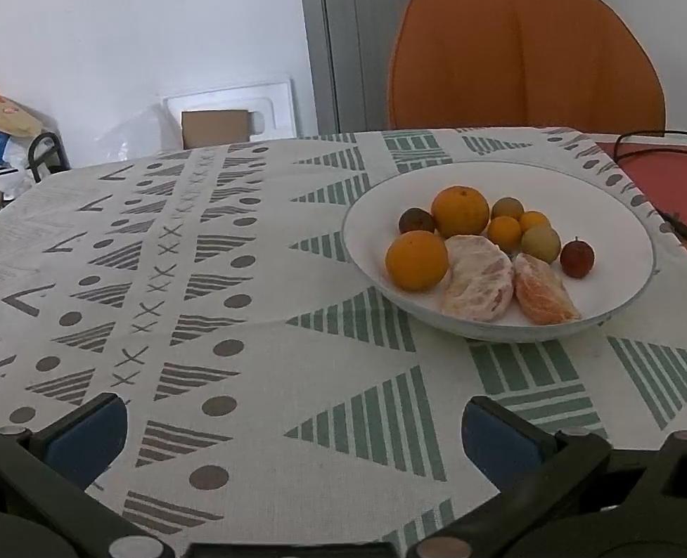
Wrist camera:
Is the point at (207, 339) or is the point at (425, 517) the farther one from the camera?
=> The point at (207, 339).
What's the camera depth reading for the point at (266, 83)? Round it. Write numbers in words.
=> One hundred seventy-four centimetres.
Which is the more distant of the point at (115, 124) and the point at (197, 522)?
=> The point at (115, 124).
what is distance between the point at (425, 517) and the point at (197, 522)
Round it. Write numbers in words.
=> Ten centimetres.
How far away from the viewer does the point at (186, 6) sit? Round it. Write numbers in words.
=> One hundred fifty-eight centimetres.
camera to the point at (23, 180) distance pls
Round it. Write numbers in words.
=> One hundred sixty-eight centimetres.
